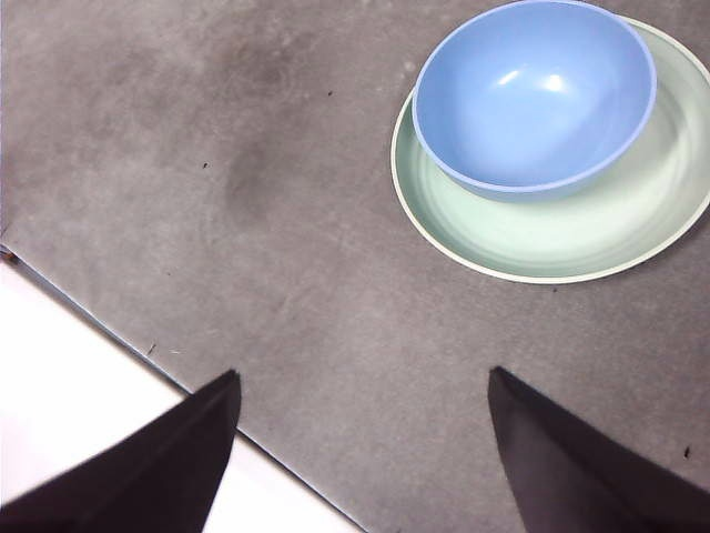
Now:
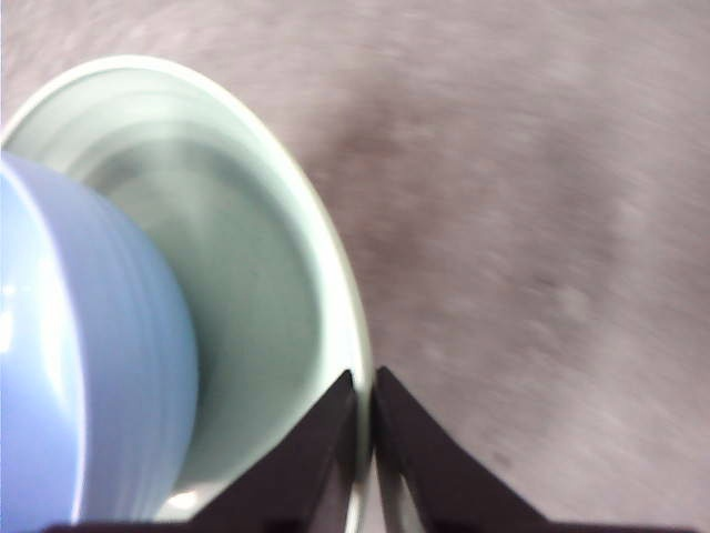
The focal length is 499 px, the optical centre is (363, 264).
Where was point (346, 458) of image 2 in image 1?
on the gripper
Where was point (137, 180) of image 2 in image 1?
out of view
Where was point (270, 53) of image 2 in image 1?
out of view
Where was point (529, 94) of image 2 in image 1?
out of view
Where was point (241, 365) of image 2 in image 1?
out of view
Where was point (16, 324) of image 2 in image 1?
out of view
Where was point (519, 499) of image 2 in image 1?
on the gripper
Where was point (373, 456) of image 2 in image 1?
on the gripper
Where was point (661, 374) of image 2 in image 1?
out of view
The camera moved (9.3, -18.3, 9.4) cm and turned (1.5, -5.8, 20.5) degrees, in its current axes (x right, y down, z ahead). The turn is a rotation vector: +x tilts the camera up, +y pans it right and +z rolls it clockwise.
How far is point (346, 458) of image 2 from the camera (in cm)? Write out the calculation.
In image 1: it moves with the camera, so can't triangulate
Estimated depth ~ 9.7 cm
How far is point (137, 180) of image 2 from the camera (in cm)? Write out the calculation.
In image 1: out of view, so can't triangulate
Estimated depth ~ 16.9 cm
